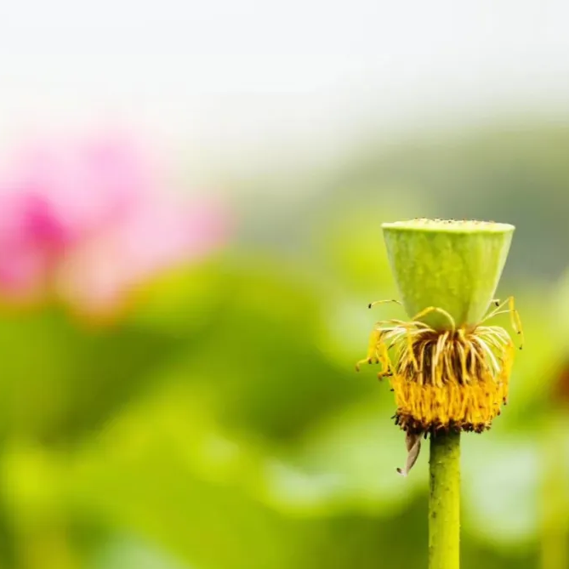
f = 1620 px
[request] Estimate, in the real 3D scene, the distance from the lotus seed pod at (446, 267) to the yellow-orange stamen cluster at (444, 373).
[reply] Around 1.4 in
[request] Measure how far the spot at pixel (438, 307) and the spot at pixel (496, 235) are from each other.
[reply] Around 1.1 in
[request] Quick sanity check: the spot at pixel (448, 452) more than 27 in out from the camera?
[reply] Nope
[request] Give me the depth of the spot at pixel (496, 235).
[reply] Around 19.0 in
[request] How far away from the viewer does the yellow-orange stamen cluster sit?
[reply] Around 19.7 in
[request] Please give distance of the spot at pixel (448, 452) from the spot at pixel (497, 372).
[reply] Around 1.3 in
